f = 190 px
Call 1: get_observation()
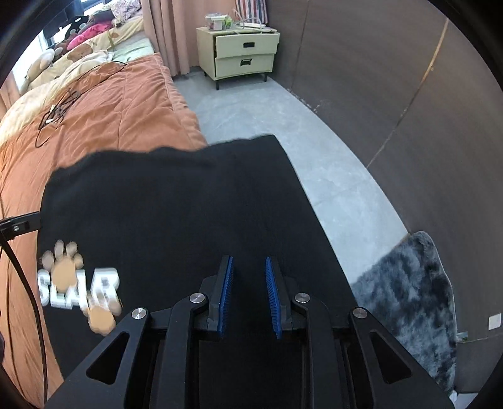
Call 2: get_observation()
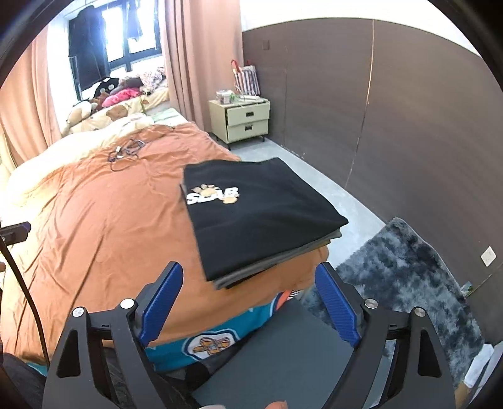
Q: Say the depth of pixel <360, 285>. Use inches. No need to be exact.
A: 30 inches.
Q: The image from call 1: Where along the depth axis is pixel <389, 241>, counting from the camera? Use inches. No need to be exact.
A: 29 inches.
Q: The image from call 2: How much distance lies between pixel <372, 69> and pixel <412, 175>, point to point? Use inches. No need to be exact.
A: 27 inches.
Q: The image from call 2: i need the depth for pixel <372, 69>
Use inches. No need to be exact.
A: 30 inches.
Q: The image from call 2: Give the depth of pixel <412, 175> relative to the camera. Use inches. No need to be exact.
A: 33 inches.
